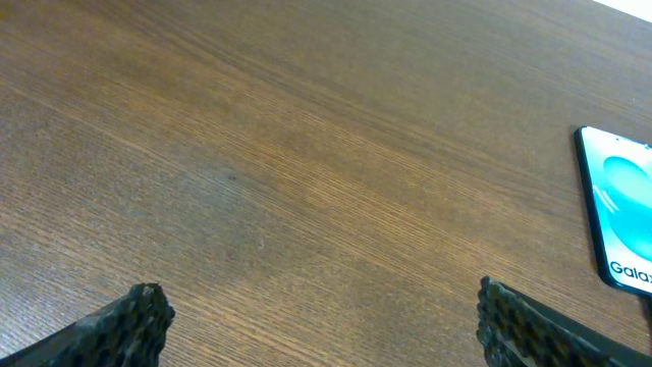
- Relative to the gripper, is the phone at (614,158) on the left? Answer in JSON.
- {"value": false}
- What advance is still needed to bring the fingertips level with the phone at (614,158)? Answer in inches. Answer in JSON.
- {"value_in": 8}
